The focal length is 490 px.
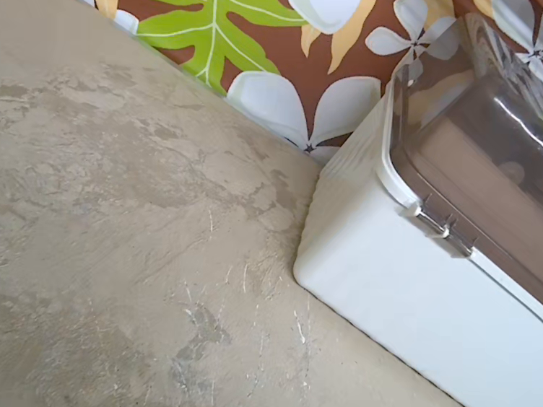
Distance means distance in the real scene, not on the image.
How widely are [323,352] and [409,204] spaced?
13.7cm

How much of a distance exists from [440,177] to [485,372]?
0.18m

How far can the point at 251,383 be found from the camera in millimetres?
333

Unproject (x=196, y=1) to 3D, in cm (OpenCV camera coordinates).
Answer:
(-7.3, -19.1, 49.5)

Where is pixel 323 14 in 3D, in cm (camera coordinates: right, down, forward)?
(5.5, -18.1, 48.7)

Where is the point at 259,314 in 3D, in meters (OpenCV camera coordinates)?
(-0.007, 0.078, 0.372)

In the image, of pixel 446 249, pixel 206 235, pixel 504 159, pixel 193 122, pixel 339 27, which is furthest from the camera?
pixel 339 27

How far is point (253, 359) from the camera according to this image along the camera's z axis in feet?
1.13

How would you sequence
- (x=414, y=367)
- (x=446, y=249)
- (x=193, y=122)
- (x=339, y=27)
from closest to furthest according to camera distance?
1. (x=446, y=249)
2. (x=414, y=367)
3. (x=193, y=122)
4. (x=339, y=27)

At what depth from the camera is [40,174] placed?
1.101ft

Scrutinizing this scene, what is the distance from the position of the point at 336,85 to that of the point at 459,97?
242mm

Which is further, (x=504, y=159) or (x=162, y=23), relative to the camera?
(x=162, y=23)

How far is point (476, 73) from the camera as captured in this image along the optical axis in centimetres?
30.1

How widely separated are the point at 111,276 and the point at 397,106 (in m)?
0.25

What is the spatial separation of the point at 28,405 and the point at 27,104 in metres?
0.20

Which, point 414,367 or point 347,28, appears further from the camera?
point 347,28

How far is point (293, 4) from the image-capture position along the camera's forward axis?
0.48 metres

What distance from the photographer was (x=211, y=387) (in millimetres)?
315

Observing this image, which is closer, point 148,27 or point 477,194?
point 477,194

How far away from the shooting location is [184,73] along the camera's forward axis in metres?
0.50

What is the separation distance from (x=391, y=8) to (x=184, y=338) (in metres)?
0.35

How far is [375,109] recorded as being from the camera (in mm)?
440

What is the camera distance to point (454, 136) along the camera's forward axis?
309 millimetres
